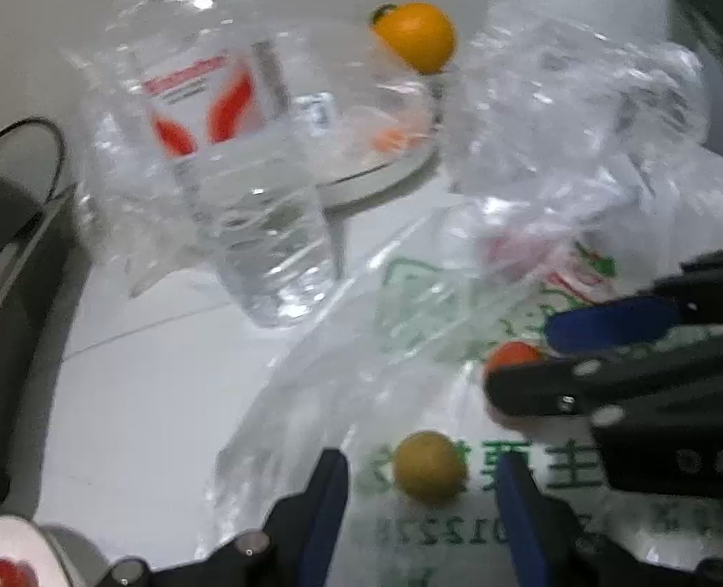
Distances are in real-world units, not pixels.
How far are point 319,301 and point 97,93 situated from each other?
219mm

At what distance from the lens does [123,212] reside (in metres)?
0.285

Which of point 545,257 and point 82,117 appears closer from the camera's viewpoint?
point 545,257

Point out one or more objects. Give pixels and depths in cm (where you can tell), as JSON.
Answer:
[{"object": "plate", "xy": [382, 180], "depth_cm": 31.0}, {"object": "water bottle", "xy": [225, 134]}, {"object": "yellow fruit", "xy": [430, 467], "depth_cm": 13.1}]

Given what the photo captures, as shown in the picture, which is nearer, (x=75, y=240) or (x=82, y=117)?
(x=82, y=117)

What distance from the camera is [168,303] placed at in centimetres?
29.7

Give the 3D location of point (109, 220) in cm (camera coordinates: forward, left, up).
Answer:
(28.2, 19.0, 6.0)

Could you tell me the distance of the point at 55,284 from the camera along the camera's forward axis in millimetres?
379

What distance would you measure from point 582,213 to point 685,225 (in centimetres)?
8.8

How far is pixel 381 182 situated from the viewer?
31.2cm

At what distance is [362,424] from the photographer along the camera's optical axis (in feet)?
0.528

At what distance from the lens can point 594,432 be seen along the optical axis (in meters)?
0.073

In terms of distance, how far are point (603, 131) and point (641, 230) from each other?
0.054m

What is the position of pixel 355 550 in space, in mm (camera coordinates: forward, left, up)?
(130, 4, -88)

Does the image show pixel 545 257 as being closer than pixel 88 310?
Yes

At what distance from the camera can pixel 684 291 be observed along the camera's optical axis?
0.395 ft

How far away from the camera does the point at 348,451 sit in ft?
0.507

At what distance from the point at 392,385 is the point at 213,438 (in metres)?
0.093
